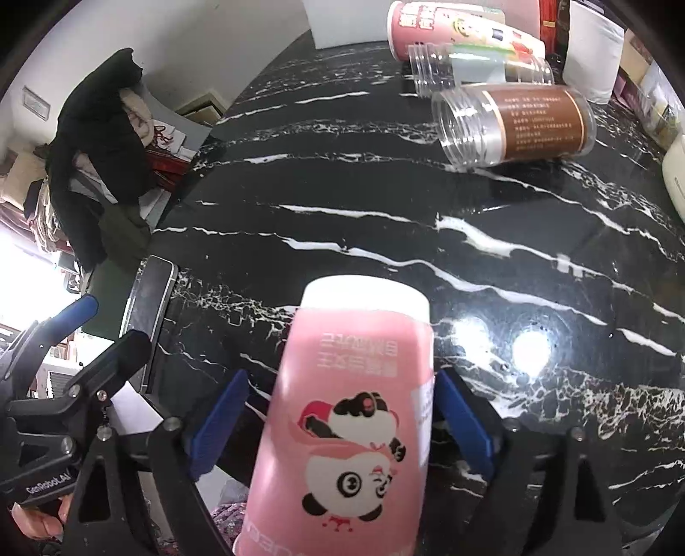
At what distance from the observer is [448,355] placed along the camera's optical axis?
0.437ft

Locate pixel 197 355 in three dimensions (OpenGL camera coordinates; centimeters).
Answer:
(-11.8, -5.0, -19.0)

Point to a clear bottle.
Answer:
(475, 69)

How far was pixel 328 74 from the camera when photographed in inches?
9.85

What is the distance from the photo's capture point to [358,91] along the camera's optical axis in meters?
0.219

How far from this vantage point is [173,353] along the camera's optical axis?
0.202m

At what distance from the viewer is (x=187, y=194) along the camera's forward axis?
264mm

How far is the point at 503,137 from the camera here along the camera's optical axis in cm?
11.0

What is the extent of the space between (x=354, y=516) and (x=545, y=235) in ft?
0.590

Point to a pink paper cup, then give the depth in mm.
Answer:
(351, 410), 79 mm

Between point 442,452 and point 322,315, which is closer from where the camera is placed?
point 322,315

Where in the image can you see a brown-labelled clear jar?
(513, 124)

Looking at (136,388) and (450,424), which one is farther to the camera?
(136,388)

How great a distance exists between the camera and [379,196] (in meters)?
0.174

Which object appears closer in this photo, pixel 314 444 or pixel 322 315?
pixel 314 444

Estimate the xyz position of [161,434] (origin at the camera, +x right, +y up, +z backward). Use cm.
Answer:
(-5.7, -4.4, -6.0)

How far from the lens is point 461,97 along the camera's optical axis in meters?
0.109

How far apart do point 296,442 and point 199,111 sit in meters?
1.105

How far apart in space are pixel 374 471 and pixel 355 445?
11mm

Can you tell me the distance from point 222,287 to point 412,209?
0.156 metres
